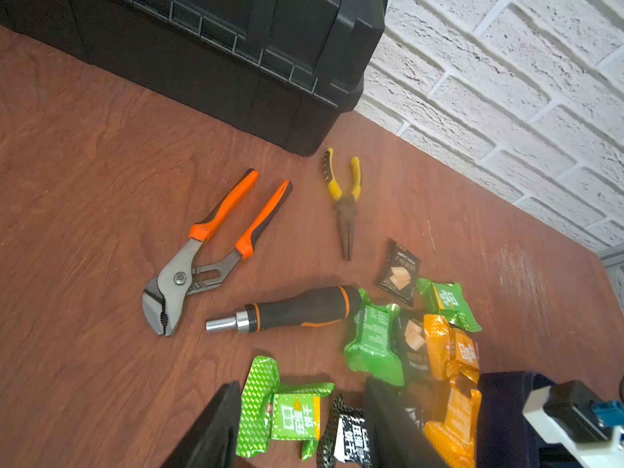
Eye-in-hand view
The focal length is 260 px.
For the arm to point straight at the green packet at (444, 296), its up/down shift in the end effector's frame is 125mm down.
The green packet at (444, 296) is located 302mm from the end effector's fingertips.
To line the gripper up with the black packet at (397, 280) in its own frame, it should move 116mm right and 102mm down.
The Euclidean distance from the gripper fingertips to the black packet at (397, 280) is 260mm.
